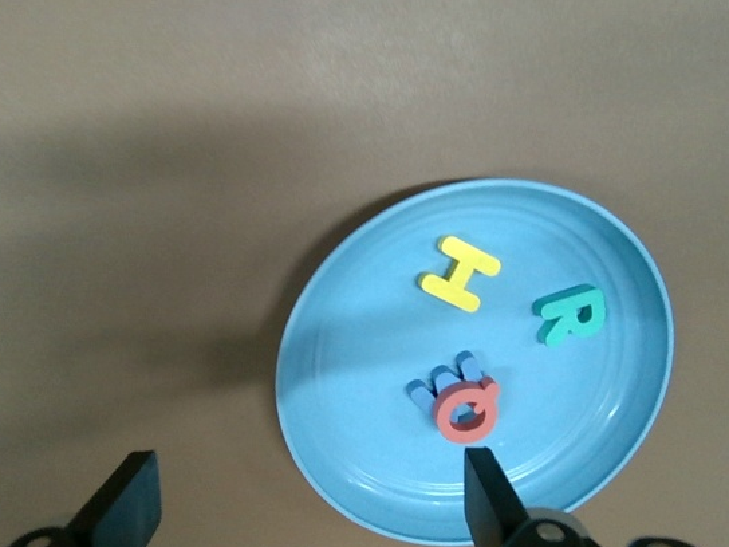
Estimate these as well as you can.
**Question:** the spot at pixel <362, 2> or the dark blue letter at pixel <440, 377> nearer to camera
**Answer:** The spot at pixel <362, 2>

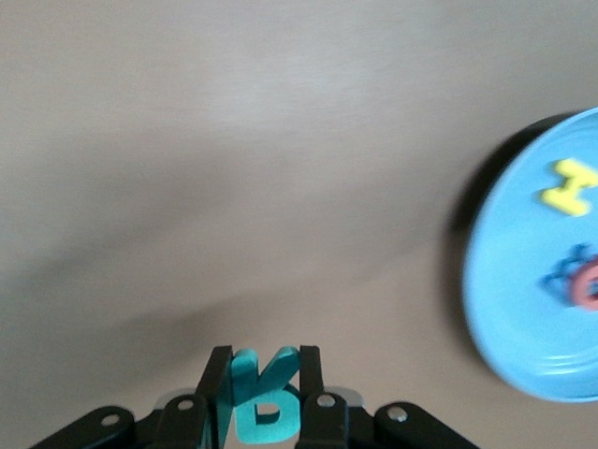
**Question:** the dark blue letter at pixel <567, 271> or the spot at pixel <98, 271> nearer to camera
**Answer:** The spot at pixel <98, 271>

